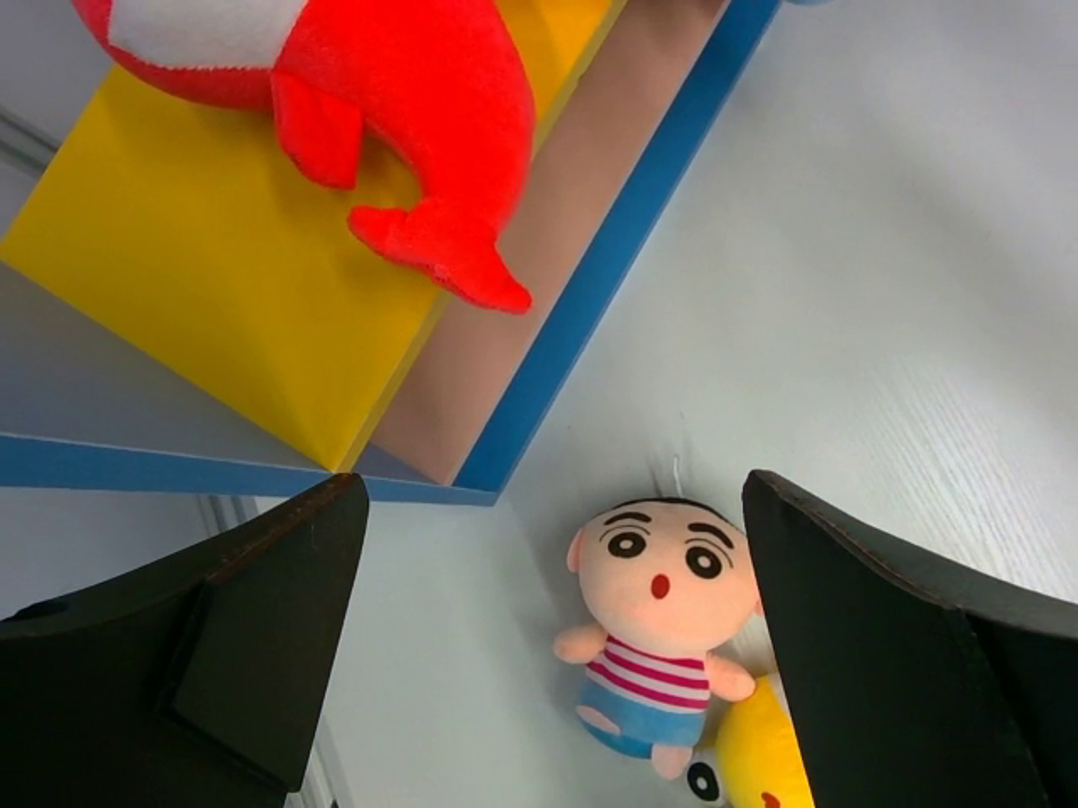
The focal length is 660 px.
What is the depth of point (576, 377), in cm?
52.5
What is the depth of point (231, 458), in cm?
19.6
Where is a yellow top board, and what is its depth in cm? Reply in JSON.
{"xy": [170, 219], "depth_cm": 28.3}
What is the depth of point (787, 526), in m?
0.120
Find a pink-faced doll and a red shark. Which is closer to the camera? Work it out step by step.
Pink-faced doll: pixel (667, 581), depth ~ 39.7 cm
Red shark: pixel (421, 71), depth ~ 21.7 cm
Comparison: 21.7 < 39.7
Closer: red shark
